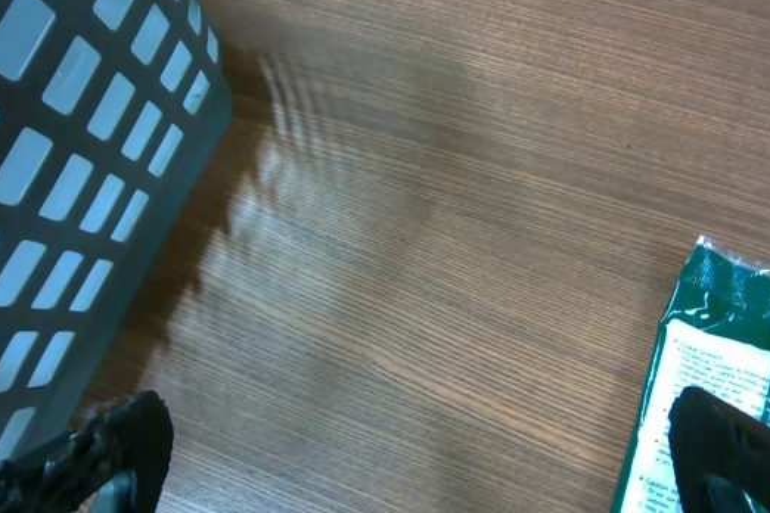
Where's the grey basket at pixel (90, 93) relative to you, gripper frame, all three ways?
left 12.6 centimeters / up 4.6 centimeters / forward 11.8 centimeters
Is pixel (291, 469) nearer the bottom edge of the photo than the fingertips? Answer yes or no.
yes
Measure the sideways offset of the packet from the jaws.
right 17.2 centimeters
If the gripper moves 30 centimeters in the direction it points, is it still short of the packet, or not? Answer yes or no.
no
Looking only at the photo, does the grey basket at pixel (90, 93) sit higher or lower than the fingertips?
higher
